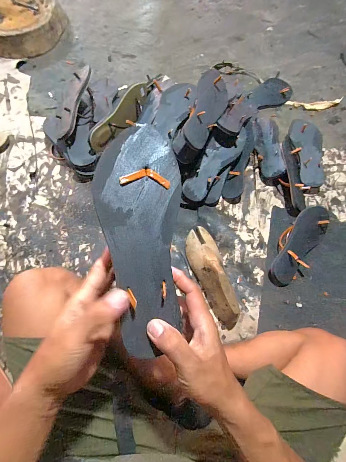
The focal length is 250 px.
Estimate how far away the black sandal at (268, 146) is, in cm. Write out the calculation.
Endpoints: (258, 115), (272, 185)
Physical span ≈ 21.5 cm
Apparent span = sqrt((272 - 258)^2 + (185 - 115)^2) = 71 px
Distance = focal length * physical span / apparent span = 250 * 21.5 / 71 = 75.7 cm
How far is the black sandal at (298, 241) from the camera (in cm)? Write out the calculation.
Endpoints: (317, 205), (276, 286)
Physical span ≈ 23.7 cm
Apparent span = sqrt((317 - 276)^2 + (286 - 205)^2) = 91 px
Distance = focal length * physical span / apparent span = 250 * 23.7 / 91 = 65.1 cm
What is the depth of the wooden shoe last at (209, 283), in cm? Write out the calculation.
Endpoints: (192, 229), (233, 328)
Physical span ≈ 25.9 cm
Apparent span = sqrt((233 - 192)^2 + (328 - 229)^2) = 107 px
Distance = focal length * physical span / apparent span = 250 * 25.9 / 107 = 60.5 cm
